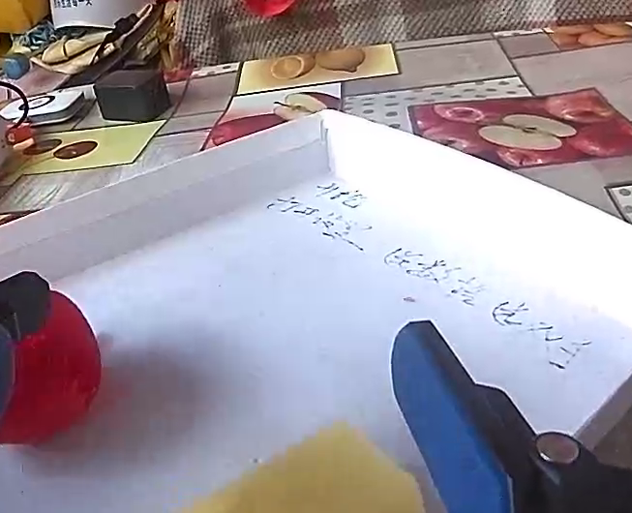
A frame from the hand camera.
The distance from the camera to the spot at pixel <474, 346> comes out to 236 mm.
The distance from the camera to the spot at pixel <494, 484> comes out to 80 mm.
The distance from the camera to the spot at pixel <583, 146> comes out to 366 mm.
